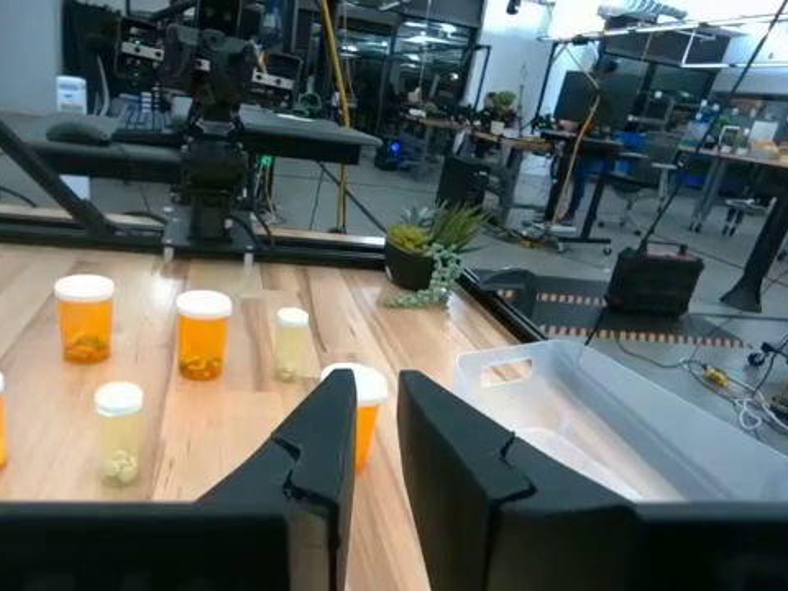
> I need to center on the round white cap at (x=201, y=304). Shift left or right?
A. left
B. right
A
> how much further does the gripper need to advance to be level with the small medicine bottle at (x=293, y=319)
A. 32.3 centimetres
B. 66.1 centimetres
A
